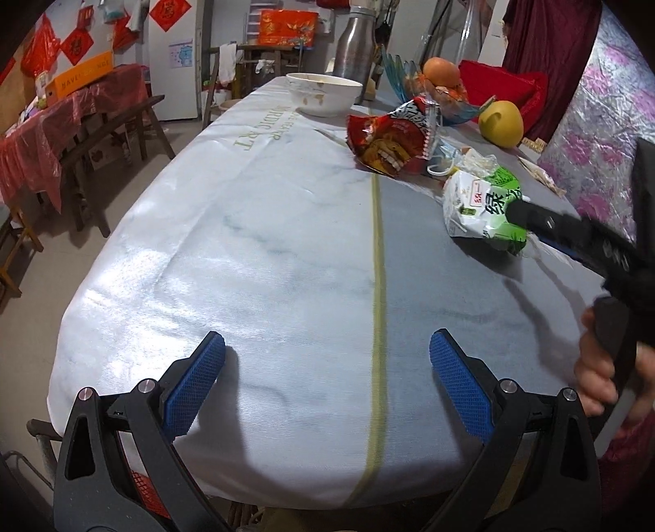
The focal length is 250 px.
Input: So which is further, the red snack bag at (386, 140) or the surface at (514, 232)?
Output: The red snack bag at (386, 140)
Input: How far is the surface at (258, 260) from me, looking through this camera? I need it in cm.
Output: Approximately 15.0 centimetres
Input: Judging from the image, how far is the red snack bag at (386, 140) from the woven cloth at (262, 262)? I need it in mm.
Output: Approximately 167 millimetres
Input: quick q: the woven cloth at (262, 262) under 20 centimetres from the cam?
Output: Yes
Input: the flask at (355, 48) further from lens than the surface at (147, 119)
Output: No
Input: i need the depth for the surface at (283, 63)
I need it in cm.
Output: Approximately 150.0 centimetres
